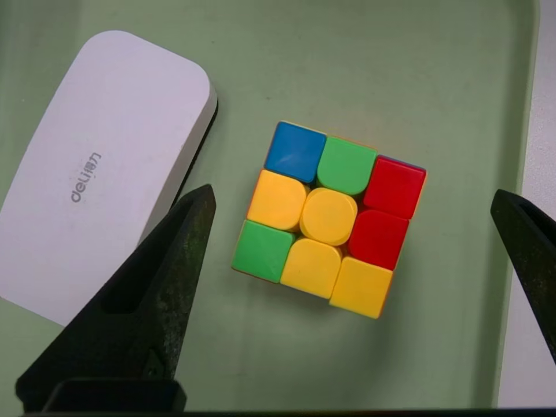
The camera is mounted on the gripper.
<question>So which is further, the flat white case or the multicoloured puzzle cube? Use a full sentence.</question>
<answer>Depth comparison of the flat white case and the multicoloured puzzle cube: the farther is the flat white case.</answer>
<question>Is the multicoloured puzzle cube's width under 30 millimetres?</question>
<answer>No</answer>
